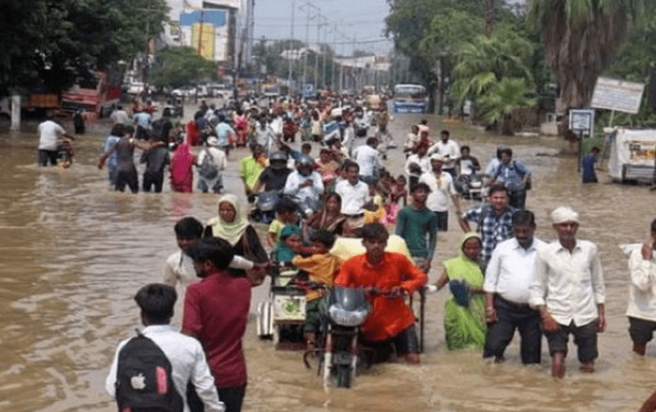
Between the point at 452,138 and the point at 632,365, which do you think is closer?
the point at 632,365

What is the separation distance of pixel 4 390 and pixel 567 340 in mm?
4172

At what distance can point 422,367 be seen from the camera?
10273mm

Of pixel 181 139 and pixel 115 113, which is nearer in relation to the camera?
pixel 181 139

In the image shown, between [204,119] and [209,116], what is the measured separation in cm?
270

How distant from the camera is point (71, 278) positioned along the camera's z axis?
14203 mm

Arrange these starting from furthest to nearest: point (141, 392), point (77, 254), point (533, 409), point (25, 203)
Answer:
point (25, 203), point (77, 254), point (533, 409), point (141, 392)

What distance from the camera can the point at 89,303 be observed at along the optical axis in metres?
12.8

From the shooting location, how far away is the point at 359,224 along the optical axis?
13.2m

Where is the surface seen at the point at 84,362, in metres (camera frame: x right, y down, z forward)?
(-1.88, 1.21, 10.24)

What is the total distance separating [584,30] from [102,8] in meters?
17.5

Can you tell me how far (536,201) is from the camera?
85.8 ft

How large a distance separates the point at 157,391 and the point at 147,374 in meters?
0.08

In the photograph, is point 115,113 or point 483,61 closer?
point 115,113

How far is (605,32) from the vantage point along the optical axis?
4003 cm

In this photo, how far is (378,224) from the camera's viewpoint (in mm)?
9539

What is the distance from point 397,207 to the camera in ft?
60.3

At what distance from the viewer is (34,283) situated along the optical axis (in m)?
13.8

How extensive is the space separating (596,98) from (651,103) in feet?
27.6

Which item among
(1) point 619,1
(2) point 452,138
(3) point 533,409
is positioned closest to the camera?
(3) point 533,409

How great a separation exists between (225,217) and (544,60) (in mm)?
55718

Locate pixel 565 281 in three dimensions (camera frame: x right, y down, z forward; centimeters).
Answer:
(176, 55, 978)

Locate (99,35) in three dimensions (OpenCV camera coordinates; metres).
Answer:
(-8.21, -6.14, 47.59)
